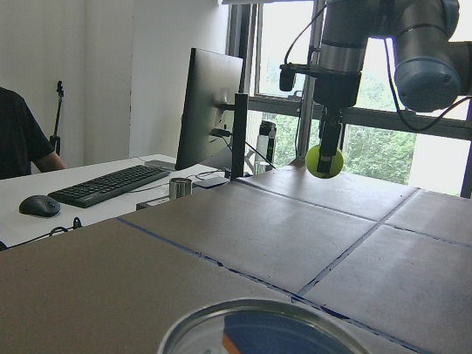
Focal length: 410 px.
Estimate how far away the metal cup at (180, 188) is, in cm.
100.6
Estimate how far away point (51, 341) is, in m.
0.44
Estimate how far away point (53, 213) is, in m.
1.04
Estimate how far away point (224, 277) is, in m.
0.60
